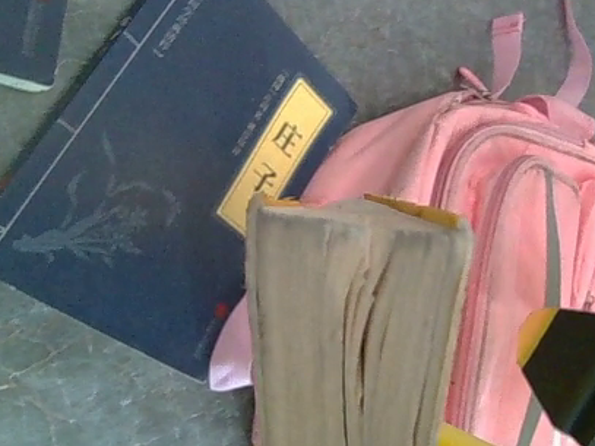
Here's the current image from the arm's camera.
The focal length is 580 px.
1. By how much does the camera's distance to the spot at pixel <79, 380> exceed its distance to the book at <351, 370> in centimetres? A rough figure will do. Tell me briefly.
22 centimeters, approximately.
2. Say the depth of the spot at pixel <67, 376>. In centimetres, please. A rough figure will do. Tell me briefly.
The camera is 27 centimeters from the spot at pixel <67, 376>.
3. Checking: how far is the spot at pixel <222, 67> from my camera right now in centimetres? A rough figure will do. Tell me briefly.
The depth is 30 centimeters.
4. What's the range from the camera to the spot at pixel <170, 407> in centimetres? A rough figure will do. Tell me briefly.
31 centimeters, roughly.
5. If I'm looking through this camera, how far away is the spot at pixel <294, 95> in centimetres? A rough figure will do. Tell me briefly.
Approximately 33 centimeters.
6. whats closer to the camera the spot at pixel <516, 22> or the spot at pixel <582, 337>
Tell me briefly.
The spot at pixel <582, 337> is the nearer one.
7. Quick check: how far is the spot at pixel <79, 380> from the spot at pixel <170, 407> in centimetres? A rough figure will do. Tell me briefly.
The distance is about 6 centimeters.
